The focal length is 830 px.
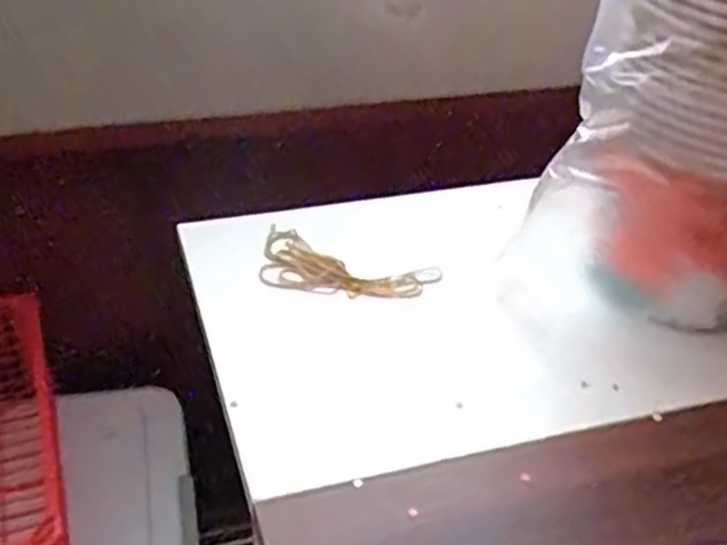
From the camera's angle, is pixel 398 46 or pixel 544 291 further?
pixel 398 46

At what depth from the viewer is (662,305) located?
23.25 inches

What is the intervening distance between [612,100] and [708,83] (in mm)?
57

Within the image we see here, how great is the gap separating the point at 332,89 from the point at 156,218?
1.049 feet

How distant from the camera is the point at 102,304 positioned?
100.1 cm

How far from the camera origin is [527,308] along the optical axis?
2.033ft

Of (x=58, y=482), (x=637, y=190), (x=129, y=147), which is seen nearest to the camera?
(x=637, y=190)

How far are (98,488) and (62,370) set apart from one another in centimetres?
15.9

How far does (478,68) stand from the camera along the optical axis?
118.5cm

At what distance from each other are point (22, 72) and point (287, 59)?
34.5 cm

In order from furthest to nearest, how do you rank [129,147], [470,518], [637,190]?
[129,147], [637,190], [470,518]

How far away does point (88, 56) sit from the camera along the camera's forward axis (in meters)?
0.803

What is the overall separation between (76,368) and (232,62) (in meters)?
0.436

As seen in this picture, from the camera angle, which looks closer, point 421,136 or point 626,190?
point 626,190

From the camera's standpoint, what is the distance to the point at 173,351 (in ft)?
3.595

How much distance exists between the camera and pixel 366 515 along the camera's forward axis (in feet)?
1.499

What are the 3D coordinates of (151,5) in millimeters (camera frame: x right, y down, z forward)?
(-207, -260, 801)

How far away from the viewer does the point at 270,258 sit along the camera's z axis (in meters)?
0.653

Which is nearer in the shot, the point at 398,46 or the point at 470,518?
the point at 470,518

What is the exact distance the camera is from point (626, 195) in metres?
0.546

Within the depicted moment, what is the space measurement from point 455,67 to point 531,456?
0.782m

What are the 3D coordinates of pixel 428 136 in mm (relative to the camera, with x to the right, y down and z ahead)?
(79, -165, 1006)

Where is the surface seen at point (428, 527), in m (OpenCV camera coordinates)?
(0.036, 0.139, 0.451)
